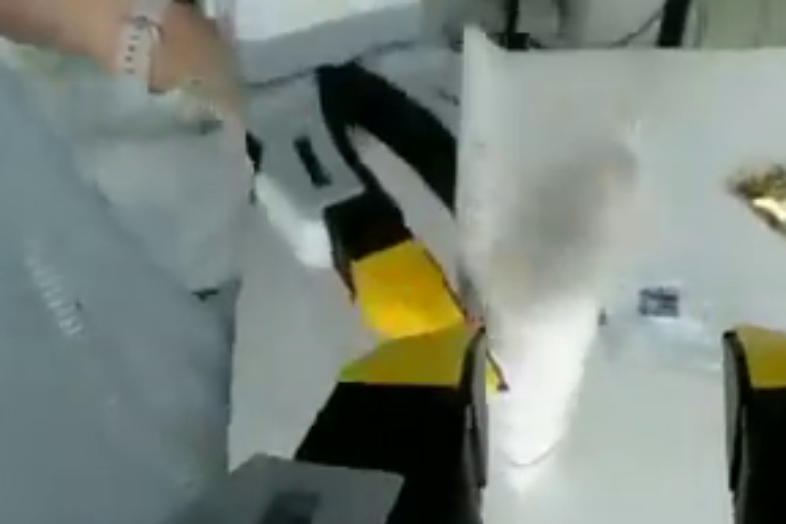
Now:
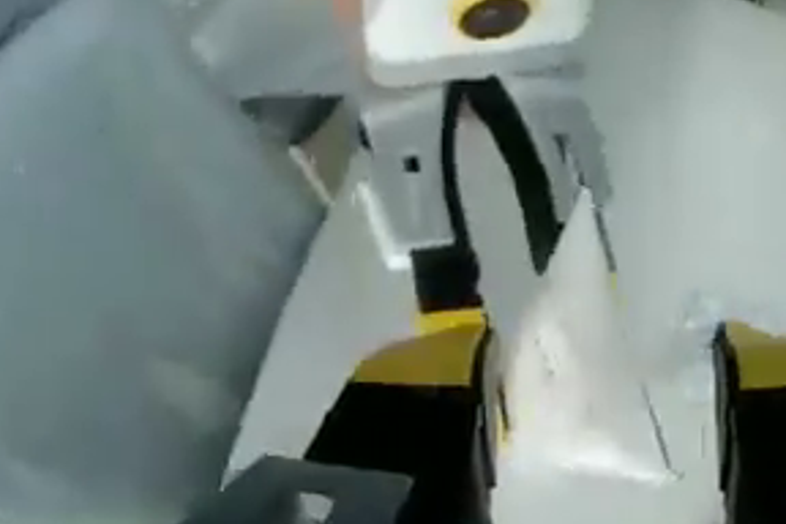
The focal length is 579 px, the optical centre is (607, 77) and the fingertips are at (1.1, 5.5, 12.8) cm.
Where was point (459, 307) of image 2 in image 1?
[390, 247]
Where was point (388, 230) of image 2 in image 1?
[295, 213]
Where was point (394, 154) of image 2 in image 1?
[284, 142]
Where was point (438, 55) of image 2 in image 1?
[303, 25]
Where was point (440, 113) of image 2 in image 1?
[318, 97]
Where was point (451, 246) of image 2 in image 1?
[362, 194]
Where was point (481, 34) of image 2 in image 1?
out of view
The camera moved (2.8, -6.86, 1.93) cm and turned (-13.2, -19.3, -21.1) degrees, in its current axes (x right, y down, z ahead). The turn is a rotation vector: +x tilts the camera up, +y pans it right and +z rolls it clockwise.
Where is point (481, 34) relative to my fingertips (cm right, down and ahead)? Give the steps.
Same point in image 1: out of view, so can't triangulate
Depth ~ 17.5 cm
Right of the camera = (x - centre x) * depth / focal length = (481 - 607) * 17.5 / 579 = -3.8 cm
Down from the camera = (y - centre y) * depth / focal length = (34 - 77) * 17.5 / 579 = -1.3 cm
From the fingertips = (right, down, depth) - fingertips = (-3.8, -1.3, 17.5) - (1.1, 5.5, 12.8) = (-4.9, -6.8, 4.7) cm
Is that point where the fingertips would close? no
